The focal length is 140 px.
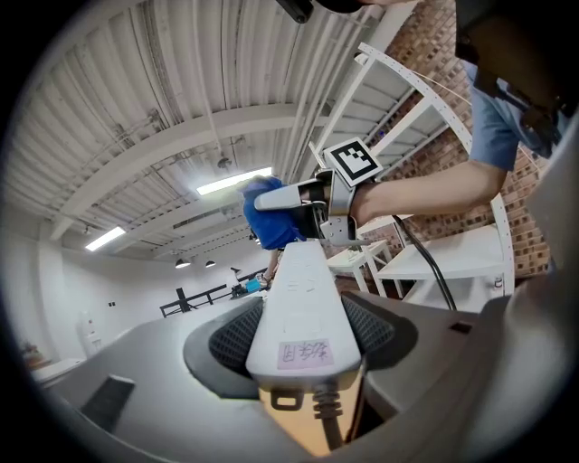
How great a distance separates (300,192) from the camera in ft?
0.580

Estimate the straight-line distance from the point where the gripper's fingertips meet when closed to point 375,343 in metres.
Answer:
0.068

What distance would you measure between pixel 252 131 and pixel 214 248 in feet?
13.852

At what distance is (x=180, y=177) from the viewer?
74.27 inches

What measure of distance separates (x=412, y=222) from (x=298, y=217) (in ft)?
5.111

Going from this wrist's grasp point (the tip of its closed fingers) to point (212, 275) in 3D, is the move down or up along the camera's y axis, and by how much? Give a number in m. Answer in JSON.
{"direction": "down", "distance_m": 1.587}

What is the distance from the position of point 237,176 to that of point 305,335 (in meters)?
2.139

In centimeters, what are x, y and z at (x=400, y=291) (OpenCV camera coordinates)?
(115.2, 71.4, 122.6)

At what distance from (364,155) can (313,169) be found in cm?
267.6

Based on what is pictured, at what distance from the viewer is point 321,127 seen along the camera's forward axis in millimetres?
1949

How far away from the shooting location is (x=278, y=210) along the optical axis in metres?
0.197

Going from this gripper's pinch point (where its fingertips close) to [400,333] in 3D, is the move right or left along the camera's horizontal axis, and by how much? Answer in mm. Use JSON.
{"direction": "right", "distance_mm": 35}

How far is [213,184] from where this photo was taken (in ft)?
5.680

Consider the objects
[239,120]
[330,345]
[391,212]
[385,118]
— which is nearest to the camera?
[330,345]

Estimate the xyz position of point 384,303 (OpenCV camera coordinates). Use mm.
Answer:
(48, 41, 62)

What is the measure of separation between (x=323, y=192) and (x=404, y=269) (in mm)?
1076

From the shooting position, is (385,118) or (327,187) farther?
(385,118)

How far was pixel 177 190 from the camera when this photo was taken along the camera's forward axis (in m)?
2.102

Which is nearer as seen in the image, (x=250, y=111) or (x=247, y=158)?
(x=250, y=111)

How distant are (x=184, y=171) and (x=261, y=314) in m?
2.744

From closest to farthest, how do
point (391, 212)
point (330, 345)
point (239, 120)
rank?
1. point (330, 345)
2. point (391, 212)
3. point (239, 120)

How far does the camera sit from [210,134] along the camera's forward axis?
1219mm

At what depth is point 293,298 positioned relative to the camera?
92 mm

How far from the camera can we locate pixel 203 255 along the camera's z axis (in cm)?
421.3

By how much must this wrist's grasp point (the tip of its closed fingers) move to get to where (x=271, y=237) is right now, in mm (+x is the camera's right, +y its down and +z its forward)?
(-45, -39, 91)

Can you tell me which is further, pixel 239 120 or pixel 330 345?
pixel 239 120

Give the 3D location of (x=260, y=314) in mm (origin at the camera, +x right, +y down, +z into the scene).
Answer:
(-25, 59, 82)
